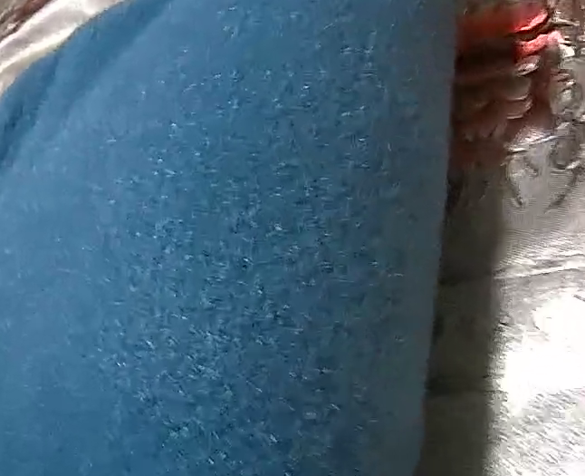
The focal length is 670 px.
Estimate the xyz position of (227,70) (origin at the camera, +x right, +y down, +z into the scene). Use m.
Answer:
(-0.015, -0.043, 0.168)

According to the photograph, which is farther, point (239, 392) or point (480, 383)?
point (480, 383)

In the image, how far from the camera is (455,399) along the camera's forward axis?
0.498ft

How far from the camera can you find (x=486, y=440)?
14.2cm

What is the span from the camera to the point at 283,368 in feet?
0.37

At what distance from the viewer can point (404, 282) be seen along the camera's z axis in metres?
0.12

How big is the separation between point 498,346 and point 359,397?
56mm

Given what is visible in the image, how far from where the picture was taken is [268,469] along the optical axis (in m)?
0.11

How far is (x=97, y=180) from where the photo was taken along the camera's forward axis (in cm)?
18.0

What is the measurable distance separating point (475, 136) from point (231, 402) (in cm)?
12.3

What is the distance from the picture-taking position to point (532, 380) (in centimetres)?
14.4

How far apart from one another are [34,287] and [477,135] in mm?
136

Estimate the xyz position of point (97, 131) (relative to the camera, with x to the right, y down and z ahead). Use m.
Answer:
(-0.056, -0.033, 0.192)

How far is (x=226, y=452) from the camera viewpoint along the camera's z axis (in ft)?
0.37

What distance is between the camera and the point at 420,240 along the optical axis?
13.3cm

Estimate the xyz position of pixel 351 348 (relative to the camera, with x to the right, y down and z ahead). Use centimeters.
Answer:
(1.0, 1.9, 11.5)

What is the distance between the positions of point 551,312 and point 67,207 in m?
0.13

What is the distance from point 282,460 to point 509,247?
0.300 feet

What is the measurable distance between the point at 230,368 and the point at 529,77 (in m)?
0.15
